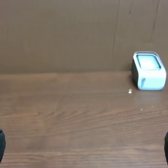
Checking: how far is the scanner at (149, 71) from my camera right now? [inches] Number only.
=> 19.0
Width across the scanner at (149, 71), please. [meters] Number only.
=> 0.111
